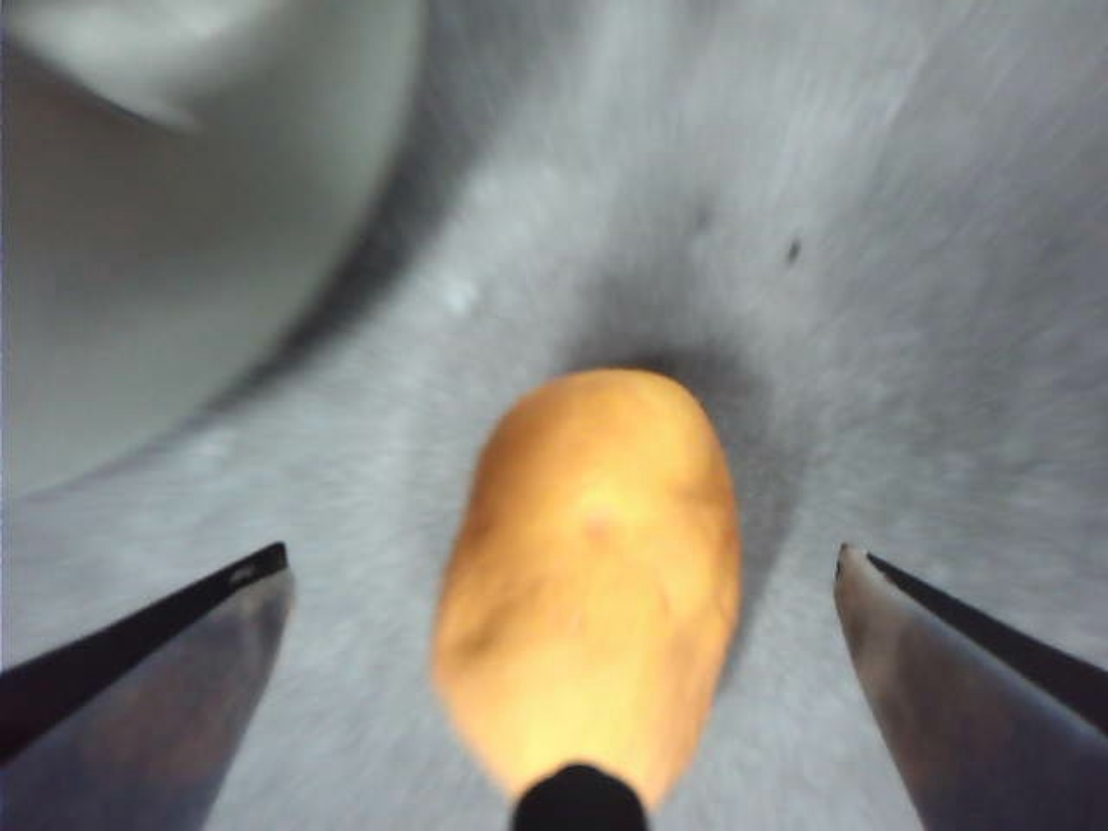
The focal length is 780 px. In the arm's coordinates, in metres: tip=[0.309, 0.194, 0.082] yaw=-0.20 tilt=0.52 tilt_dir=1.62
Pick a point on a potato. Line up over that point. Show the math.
Potato: pixel (592, 573)
Going straight down, the gripper lands at: (576, 559)
Error right in the picture ≈ 0.003 m
Error up in the picture ≈ -0.003 m
Picture right, in the arm's axes = (cos(yaw), sin(yaw)) = (cos(-0.20), sin(-0.20)) = (0.980, -0.199)
Picture up, in the arm's axes = (-sin(yaw), cos(yaw)) = (0.199, 0.980)
Move = error right × picture right + error up × picture up = 0.003 × (0.980, -0.199) + (-0.003) × (0.199, 0.980) = (0.002, -0.004) m
Target = tip + move = (0.309, 0.194) + (0.002, -0.004) = (0.311, 0.190) m
Distance to move = √(0.002² + (-0.004)²) = 0.004 m
Lined up before the move (within 0.02 m)? 0.004 < 0.02, so yes
